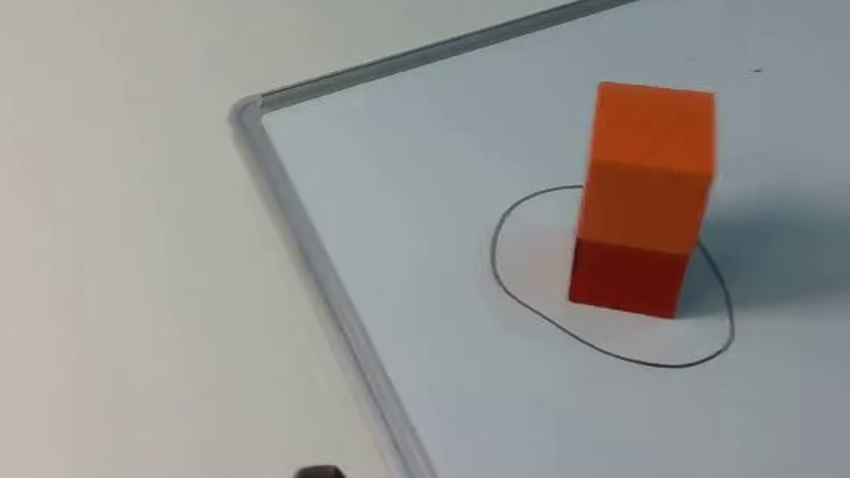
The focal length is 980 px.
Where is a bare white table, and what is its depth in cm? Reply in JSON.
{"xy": [72, 253], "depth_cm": 52.3}
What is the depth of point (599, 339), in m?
0.46
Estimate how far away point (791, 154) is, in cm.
53.5
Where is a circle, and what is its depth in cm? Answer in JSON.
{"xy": [518, 301], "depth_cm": 47.6}
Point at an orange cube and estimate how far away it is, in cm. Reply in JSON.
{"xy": [649, 165], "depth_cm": 39.6}
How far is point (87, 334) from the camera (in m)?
0.49
